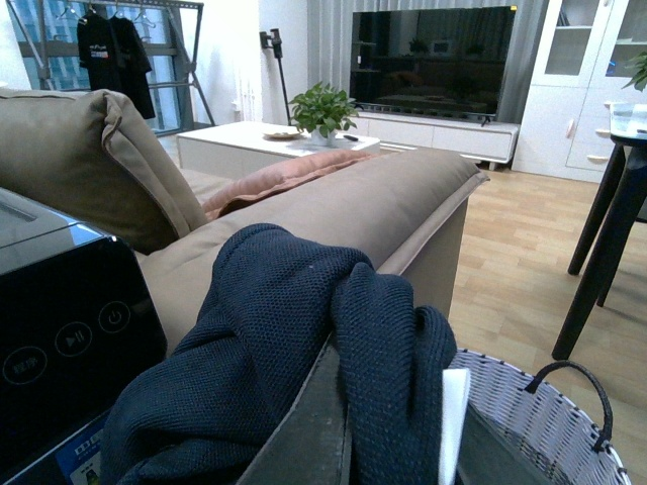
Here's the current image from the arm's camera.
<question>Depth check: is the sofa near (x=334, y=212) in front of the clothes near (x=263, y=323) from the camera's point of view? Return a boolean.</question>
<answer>False</answer>
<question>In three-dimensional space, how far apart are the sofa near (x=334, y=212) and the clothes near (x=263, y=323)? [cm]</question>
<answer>Approximately 54.2 centimetres.</answer>
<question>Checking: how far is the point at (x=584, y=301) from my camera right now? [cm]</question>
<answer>Approximately 113.9 centimetres.</answer>
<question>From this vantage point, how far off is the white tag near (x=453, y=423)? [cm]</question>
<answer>Approximately 6.2 centimetres.</answer>
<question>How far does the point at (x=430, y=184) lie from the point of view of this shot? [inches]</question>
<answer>Approximately 32.6 inches.</answer>
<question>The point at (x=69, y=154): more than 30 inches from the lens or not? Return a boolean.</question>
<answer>False</answer>
